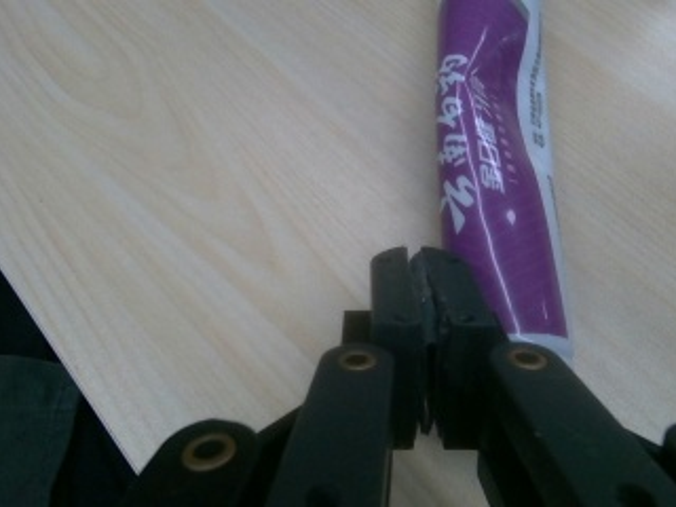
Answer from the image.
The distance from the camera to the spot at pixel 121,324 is 142 mm.
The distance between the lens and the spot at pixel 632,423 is 117 mm.
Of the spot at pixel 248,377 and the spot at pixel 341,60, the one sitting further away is the spot at pixel 341,60.
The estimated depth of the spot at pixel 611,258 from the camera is 133 mm.
